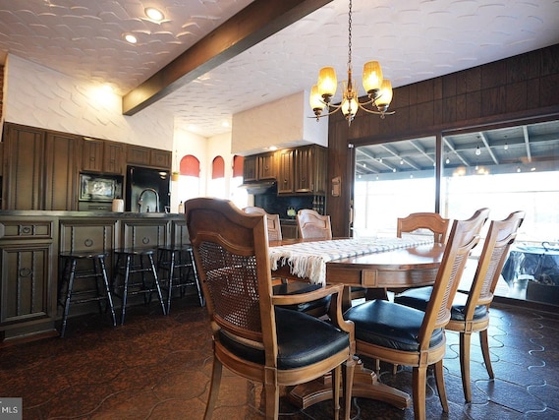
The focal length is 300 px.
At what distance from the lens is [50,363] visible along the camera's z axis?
199 cm

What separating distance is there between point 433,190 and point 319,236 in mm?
2408

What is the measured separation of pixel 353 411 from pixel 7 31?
5.33 metres

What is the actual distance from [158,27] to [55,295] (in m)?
2.91

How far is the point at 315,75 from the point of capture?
14.3 feet

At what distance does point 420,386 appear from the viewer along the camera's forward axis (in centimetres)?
139

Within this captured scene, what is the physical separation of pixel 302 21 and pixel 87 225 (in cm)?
295

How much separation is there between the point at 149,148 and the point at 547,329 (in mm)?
6258

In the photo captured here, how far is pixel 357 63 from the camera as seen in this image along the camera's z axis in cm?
394

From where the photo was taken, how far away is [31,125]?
172 inches

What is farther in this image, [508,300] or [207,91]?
[207,91]

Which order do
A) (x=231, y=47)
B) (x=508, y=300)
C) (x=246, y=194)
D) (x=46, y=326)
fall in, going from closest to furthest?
(x=46, y=326)
(x=231, y=47)
(x=508, y=300)
(x=246, y=194)

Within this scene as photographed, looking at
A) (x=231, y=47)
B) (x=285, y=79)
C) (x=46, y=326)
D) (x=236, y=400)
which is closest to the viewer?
(x=236, y=400)

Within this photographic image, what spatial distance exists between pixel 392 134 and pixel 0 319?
196 inches

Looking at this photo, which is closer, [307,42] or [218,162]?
[307,42]

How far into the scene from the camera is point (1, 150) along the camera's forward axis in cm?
412

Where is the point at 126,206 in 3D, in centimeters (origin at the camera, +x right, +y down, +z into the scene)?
(-281, -7, 541)

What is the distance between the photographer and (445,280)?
134 centimetres

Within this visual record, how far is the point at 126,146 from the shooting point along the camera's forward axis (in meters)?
5.39

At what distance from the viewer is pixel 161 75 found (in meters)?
4.27

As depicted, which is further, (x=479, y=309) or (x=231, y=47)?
(x=231, y=47)

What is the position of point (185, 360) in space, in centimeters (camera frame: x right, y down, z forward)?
(-67, 106, 211)

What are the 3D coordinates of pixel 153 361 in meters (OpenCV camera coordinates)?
(-0.88, 1.06, 2.07)
